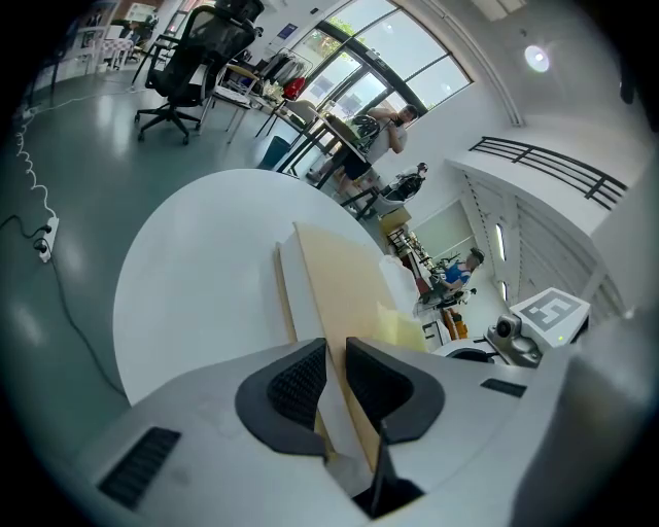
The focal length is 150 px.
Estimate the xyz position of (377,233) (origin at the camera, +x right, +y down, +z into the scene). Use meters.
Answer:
(0.996, -0.669, 3.369)

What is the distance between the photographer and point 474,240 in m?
4.113

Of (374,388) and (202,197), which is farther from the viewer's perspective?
(202,197)

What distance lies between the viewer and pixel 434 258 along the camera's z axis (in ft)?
15.710

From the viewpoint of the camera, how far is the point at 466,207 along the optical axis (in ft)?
11.735

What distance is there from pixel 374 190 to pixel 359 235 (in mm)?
1172

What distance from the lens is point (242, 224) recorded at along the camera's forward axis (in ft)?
0.506

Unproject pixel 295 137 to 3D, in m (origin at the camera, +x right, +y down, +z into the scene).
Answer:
(-0.772, -2.575, 2.628)

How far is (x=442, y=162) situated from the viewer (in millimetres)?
3044

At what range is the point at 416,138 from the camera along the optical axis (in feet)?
9.322

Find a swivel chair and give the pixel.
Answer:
[196, 63]

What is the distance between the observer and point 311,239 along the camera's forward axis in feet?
0.491

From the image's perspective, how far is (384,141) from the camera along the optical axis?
1.534 m

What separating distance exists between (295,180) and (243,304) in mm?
259

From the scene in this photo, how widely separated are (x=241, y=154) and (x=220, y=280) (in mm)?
1769

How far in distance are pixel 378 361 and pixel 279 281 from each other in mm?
120

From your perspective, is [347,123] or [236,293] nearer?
[236,293]
